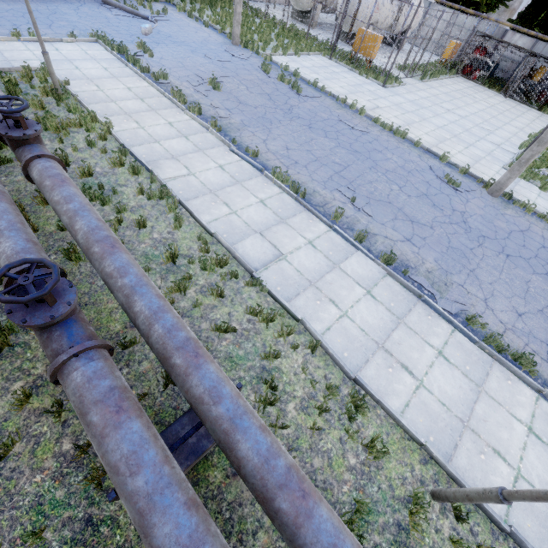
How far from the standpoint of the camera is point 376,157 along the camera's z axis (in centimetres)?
1162

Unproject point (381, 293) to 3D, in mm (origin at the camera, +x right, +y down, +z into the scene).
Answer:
(2679, 480, 6832)

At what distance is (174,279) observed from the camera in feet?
19.2

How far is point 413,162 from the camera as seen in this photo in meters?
12.1

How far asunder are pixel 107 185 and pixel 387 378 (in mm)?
8163

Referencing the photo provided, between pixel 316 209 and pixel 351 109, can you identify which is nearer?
pixel 316 209

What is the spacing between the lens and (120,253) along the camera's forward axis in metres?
4.46

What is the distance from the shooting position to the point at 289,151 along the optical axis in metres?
10.4

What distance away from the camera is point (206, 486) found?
3859 millimetres

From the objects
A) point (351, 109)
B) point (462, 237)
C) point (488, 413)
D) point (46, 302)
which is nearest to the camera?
point (46, 302)

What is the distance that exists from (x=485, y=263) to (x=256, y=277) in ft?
24.1

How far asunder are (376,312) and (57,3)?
2361cm

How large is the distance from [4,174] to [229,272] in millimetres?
6135

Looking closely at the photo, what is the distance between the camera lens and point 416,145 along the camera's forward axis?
13.2 m

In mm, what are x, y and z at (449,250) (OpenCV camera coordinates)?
(5457, -734, 8539)

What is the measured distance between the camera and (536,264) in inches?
357

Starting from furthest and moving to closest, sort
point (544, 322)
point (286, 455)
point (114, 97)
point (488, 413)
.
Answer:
1. point (114, 97)
2. point (544, 322)
3. point (488, 413)
4. point (286, 455)

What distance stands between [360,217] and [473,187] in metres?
6.66

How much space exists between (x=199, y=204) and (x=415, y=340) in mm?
6360

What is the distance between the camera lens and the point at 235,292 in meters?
5.96

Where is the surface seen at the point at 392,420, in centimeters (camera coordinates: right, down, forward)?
(214, 265, 495)

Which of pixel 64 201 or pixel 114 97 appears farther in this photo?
pixel 114 97
